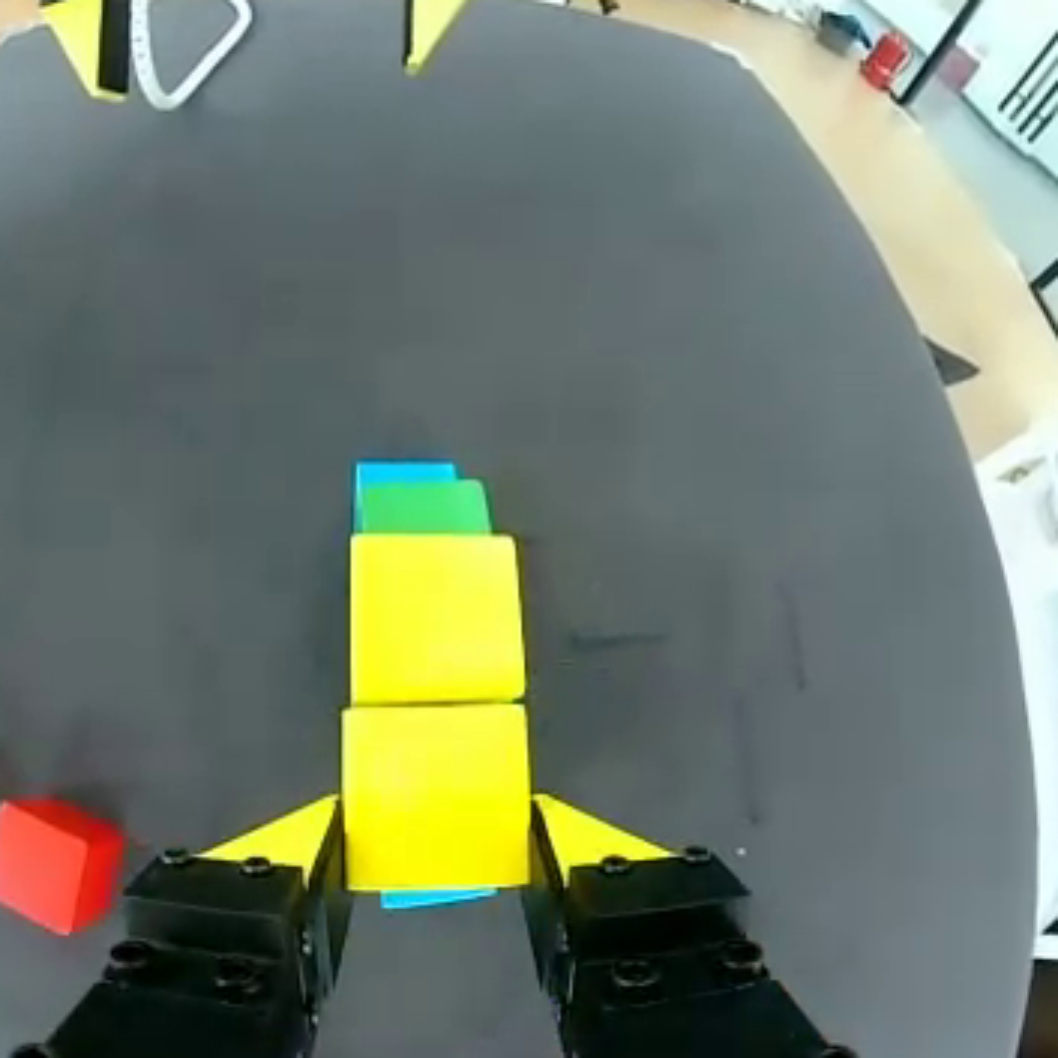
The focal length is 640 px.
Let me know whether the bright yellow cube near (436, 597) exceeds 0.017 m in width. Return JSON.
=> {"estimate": true}
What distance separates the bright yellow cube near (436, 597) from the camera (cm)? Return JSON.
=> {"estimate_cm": 11.0}
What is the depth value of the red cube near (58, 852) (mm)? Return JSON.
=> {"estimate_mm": 132}
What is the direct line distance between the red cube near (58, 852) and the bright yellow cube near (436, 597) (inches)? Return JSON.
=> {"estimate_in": 5.0}
